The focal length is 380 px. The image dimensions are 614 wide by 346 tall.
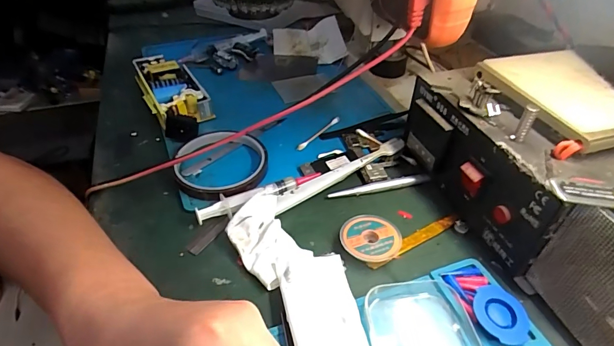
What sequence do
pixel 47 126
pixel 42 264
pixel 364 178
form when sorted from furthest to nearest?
1. pixel 47 126
2. pixel 364 178
3. pixel 42 264

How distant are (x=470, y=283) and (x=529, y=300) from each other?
0.042 metres

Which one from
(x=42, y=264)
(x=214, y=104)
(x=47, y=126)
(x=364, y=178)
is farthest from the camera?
(x=47, y=126)

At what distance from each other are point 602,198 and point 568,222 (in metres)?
0.023

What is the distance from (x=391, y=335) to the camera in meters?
0.242

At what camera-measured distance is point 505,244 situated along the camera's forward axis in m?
0.271

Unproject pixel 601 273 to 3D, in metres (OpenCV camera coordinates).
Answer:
(0.166, 0.057, 0.217)

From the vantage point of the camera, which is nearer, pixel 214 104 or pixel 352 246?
pixel 352 246

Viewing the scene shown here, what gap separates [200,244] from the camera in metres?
0.298

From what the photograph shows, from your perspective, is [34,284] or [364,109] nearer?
[34,284]

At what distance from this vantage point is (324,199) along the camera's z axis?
33.7 cm

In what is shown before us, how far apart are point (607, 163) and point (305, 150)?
240 mm

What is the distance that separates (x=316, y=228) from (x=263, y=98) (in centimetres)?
19.8

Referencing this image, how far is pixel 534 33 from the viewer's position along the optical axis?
482 millimetres

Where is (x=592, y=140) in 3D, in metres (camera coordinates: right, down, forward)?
(0.175, -0.020, 0.235)

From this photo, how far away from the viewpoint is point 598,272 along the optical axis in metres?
0.219

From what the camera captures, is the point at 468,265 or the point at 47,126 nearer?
the point at 468,265

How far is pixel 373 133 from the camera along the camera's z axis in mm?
404

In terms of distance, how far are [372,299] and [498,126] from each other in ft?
0.493

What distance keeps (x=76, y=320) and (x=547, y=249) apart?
0.280 m

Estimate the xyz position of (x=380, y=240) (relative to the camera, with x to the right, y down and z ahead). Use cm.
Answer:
(5.6, 5.1, 29.1)

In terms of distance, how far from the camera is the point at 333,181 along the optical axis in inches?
13.55

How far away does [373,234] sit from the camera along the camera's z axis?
0.974 feet
